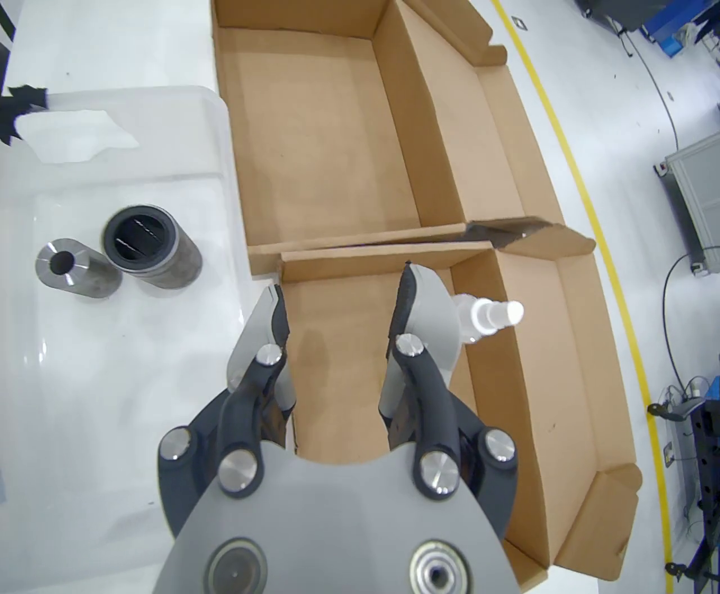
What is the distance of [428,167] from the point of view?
0.298 meters

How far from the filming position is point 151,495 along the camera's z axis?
8.37 inches

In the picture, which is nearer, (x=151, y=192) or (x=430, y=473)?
(x=430, y=473)

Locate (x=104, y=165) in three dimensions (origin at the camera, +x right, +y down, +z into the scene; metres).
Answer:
(-0.216, -0.107, 0.226)

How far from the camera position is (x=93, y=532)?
19.5 cm

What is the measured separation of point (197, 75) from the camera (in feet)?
0.952

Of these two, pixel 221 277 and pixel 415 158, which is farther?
pixel 415 158

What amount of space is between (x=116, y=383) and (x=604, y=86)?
9.894 ft

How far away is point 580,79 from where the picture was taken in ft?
5.476

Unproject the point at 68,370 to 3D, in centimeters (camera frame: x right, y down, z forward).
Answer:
(-23.8, 7.2, 21.3)

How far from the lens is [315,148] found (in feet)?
1.006

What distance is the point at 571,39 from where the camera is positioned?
177.1 cm

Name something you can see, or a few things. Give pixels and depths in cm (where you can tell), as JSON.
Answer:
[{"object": "dark-cored bushing", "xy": [150, 247]}, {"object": "small white spray bottle", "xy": [489, 319], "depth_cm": 17.9}, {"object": "smaller steel sleeve", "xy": [75, 268], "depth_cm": 18.6}]

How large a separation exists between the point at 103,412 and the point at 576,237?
516 millimetres

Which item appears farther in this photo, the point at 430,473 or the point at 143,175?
the point at 143,175

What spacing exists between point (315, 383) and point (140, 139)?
0.257 m

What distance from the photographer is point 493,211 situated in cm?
30.7

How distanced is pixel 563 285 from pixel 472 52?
0.387m
